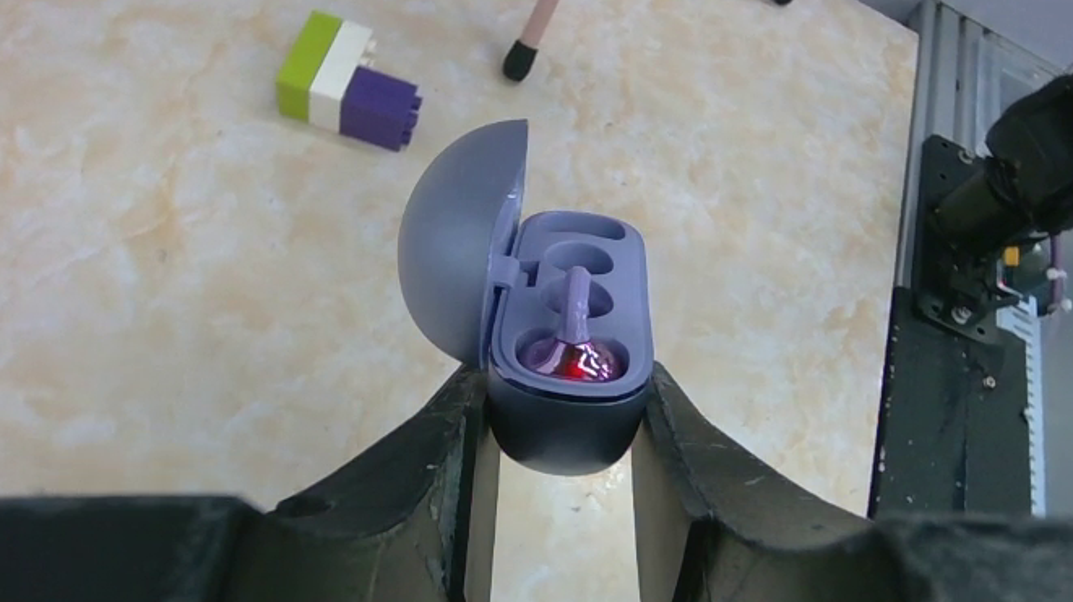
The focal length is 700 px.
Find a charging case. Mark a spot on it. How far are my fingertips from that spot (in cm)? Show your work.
Where the fingertips would meet: at (563, 378), depth: about 14.9 cm
Charging case: at (482, 263), depth: about 10.6 cm
Forward = object depth - fingertip depth = 10.6 - 14.9 = -4.3 cm
Right of the fingertips: about -1.2 cm
Down from the fingertips: about -2.3 cm
Straight-line distance = sqrt(forward^2 + right^2 + down^2) = sqrt((-4.3)^2 + (-1.2)^2 + (-2.3)^2) = 5.0 cm
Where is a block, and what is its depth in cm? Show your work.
Pixel: (315, 39)
Opposite edges: (285, 116), (322, 13)
Size in the image = sqrt((322 - 285)^2 + (116 - 13)^2) = 109 px
Actual size: about 7.0 cm
Depth = focal length * actual size / size in the image = 700 * 7.0 / 109 = 45.0 cm
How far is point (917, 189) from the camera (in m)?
0.588
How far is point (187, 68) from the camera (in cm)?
43.1
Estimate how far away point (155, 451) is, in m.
0.332
